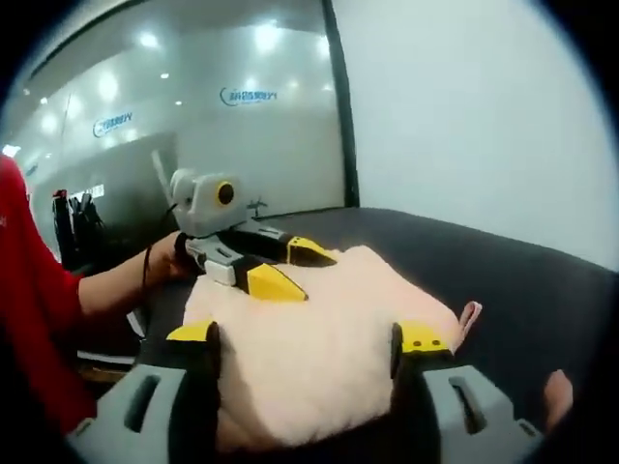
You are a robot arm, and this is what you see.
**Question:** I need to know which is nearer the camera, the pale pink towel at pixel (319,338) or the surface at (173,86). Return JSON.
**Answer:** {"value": "pale pink towel at pixel (319,338)"}

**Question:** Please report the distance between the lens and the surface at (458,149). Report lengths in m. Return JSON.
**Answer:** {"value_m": 0.429}

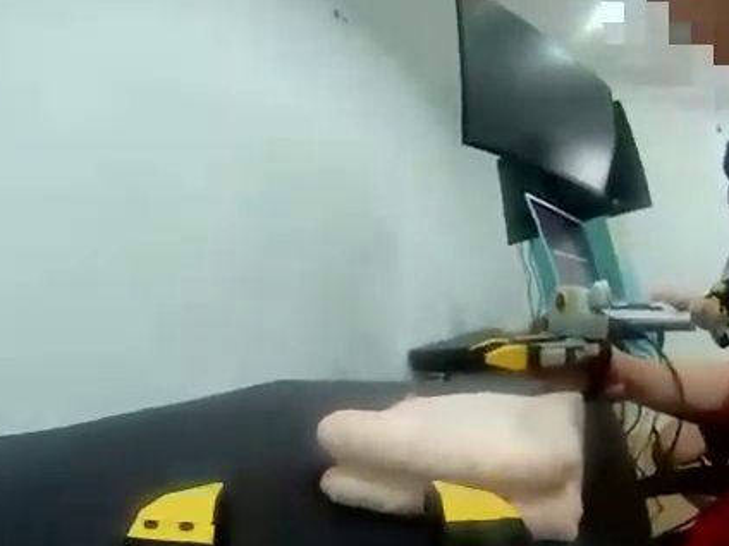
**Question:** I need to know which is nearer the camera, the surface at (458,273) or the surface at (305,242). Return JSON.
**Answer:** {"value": "surface at (305,242)"}

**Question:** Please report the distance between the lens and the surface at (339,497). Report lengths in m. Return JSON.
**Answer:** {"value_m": 0.203}

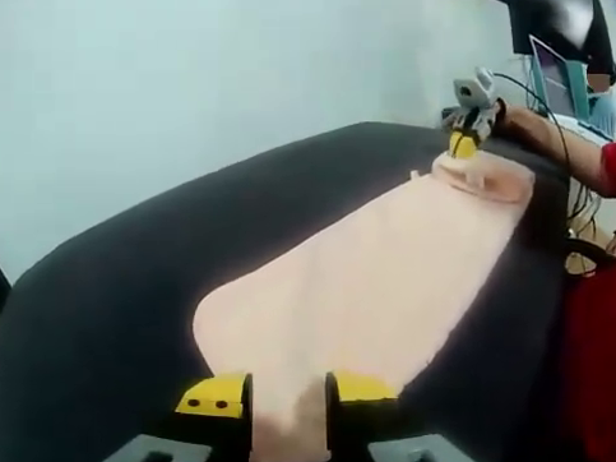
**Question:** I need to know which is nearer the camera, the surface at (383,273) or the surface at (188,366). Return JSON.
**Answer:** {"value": "surface at (188,366)"}

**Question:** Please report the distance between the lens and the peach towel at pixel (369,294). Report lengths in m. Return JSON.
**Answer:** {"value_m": 0.199}

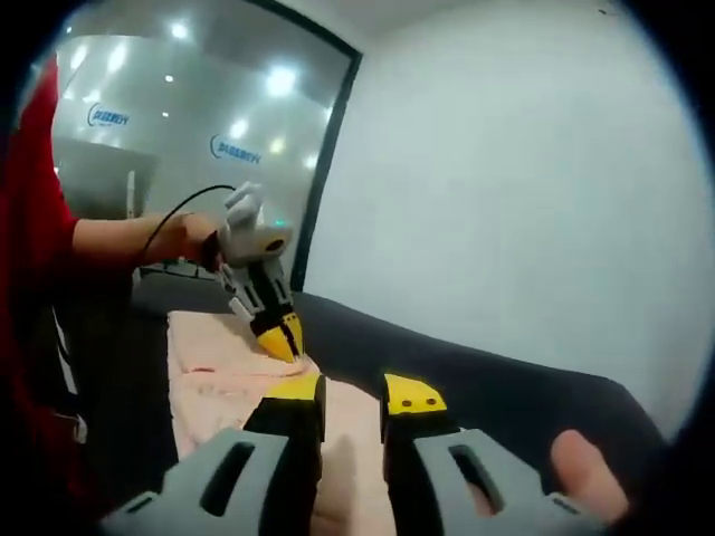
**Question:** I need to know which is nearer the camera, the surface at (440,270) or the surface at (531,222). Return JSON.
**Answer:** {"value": "surface at (531,222)"}

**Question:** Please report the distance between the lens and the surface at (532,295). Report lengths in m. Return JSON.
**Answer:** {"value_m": 0.459}

